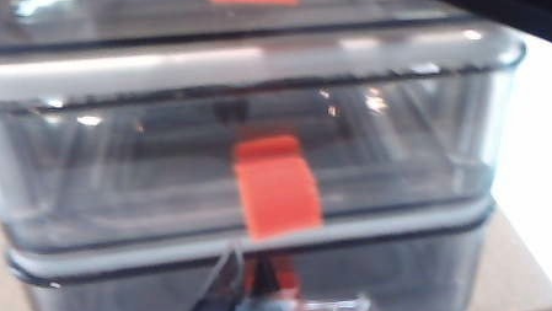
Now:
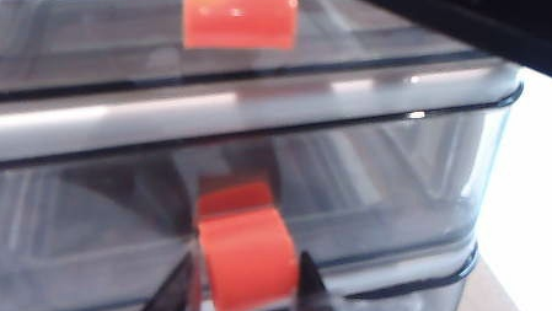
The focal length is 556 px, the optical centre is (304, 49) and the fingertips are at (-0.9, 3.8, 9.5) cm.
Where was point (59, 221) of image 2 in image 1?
[130, 163]
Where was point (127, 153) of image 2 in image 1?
[178, 100]
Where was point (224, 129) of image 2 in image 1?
[253, 78]
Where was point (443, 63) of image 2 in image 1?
[443, 26]
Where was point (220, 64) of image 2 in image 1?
[250, 23]
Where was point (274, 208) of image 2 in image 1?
[302, 155]
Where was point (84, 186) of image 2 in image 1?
[149, 135]
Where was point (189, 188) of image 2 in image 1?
[231, 137]
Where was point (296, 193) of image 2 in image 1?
[332, 150]
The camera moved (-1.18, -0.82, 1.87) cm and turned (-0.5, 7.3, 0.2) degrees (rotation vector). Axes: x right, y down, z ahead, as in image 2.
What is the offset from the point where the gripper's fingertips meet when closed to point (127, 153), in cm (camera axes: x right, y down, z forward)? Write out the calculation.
Same point in image 1: (178, 100)
Lens distortion: small
With the camera's turn undone = (178, 100) rotated by (0.5, -7.3, -0.2) degrees = (101, 98)
Parallax in y = 98 - 153 = -55 px
Pixels from centre = 98 - 49 = 49 px
Depth = (focal length * move down - pixels from centre * move ahead) / parallax = (556 * (-0.82) - 49 * 1.87) / (-55) = (-455.92 - 91.63) / (-55) = -547.55 / (-55) = 10.0 cm
Right of the camera = (x - centre x) * depth / focal length = (127 - 304) * 10.0 / 556 = -3.2 cm
Down from the camera = (y - centre y) * depth / focal length = (153 - 49) * 10.0 / 556 = 1.9 cm
From the fingertips = (right, down, depth) - fingertips = (-3.2, 1.9, 10.0) - (-0.9, 3.8, 9.5) = (-2.3, -1.9, 0.5) cm
Between the fingers? maybe
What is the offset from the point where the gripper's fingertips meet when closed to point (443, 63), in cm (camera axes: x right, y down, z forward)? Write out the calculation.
Same point in image 1: (443, 26)
Lens distortion: small
With the camera's turn undone = (443, 26) rotated by (0.5, -7.3, -0.2) degrees = (370, 21)
Parallax in x = 370 - 443 = -73 px
Pixels from centre = 370 - 304 = 66 px
Depth = (focal length * move right - pixels from centre * move ahead) / parallax = (556 * (-1.18) - 66 * 1.87) / (-73) = (-656.08 - 123.42) / (-73) = -779.5 / (-73) = 10.7 cm
Right of the camera = (x - centre x) * depth / focal length = (443 - 304) * 10.7 / 556 = 2.7 cm
Down from the camera = (y - centre y) * depth / focal length = (63 - 49) * 10.7 / 556 = 0.3 cm
From the fingertips = (right, down, depth) - fingertips = (2.7, 0.3, 10.7) - (-0.9, 3.8, 9.5) = (3.6, -3.5, 1.2) cm
Between the fingers? no
